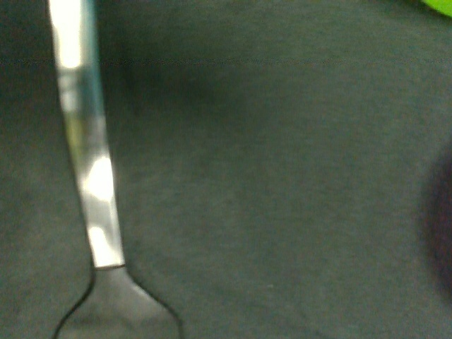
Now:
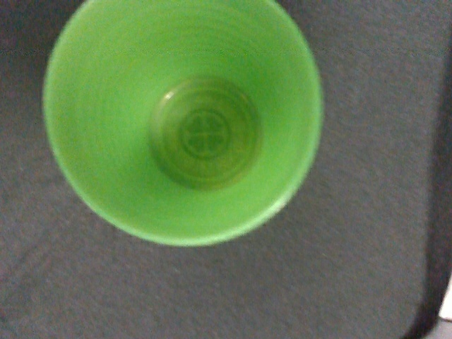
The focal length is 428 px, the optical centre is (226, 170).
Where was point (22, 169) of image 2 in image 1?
out of view
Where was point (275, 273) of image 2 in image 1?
out of view
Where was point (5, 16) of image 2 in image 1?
out of view
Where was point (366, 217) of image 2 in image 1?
[28, 203]
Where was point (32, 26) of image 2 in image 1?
out of view
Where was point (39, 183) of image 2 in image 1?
out of view
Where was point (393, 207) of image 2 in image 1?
[47, 188]
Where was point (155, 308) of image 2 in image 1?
out of view
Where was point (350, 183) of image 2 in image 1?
[7, 179]
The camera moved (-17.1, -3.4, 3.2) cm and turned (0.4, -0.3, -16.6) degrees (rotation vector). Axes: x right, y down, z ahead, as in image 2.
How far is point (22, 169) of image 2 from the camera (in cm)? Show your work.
Same point in image 1: out of view, so can't triangulate
Estimated depth ~ 20.6 cm
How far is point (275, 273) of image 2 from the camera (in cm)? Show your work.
Same point in image 1: out of view, so can't triangulate
Estimated depth ~ 20.2 cm
